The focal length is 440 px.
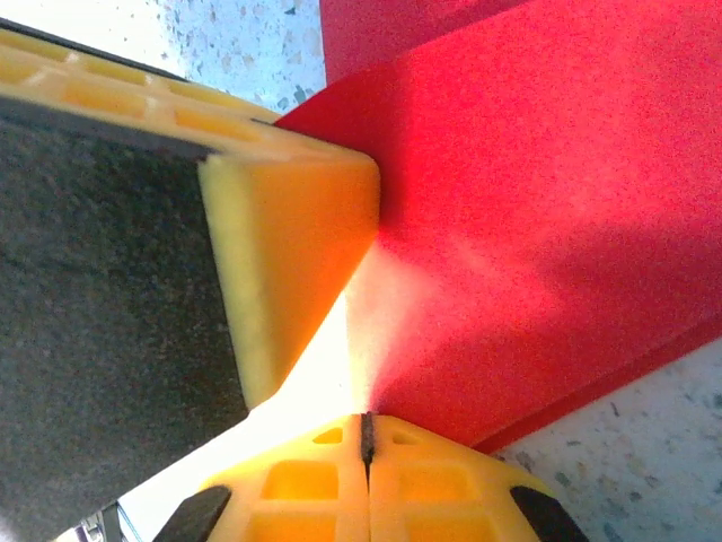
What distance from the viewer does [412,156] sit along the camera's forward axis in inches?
2.78

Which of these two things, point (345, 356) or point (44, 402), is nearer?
point (44, 402)

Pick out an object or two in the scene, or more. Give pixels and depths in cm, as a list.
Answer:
- blurred yellow block (281, 260): 5.1 cm

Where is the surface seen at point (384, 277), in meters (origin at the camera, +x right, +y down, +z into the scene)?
(0.004, 0.000, 0.083)

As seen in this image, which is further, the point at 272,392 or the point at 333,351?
the point at 333,351

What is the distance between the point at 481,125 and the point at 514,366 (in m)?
0.04

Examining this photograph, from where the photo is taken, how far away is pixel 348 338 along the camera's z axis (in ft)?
0.31

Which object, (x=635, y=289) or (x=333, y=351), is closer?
(x=635, y=289)

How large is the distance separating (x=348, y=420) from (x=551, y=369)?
40mm

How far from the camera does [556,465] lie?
0.07m

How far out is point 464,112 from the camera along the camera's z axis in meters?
0.06

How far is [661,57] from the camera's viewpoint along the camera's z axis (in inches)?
1.88

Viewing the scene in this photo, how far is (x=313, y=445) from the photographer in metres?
0.07

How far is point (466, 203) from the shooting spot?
6.7cm

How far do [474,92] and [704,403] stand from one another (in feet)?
0.16

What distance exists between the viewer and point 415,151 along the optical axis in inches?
2.75

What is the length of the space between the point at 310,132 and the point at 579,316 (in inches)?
1.89

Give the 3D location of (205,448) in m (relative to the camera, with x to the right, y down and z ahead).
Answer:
(-0.060, 0.066, 0.167)
